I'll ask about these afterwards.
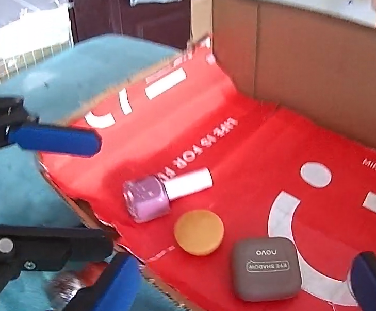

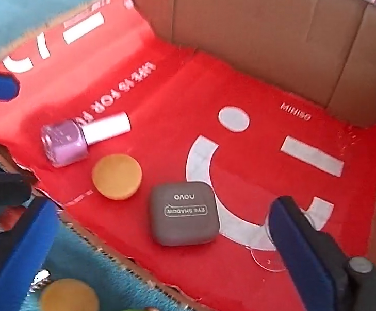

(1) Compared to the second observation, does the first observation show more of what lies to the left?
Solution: Yes.
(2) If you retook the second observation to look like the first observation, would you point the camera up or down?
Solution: Up.
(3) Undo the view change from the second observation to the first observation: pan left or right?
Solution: Right.
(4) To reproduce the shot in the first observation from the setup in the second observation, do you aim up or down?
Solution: Up.
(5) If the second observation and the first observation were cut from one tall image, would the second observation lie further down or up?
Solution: Down.
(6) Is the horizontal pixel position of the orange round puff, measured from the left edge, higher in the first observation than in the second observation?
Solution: Yes.
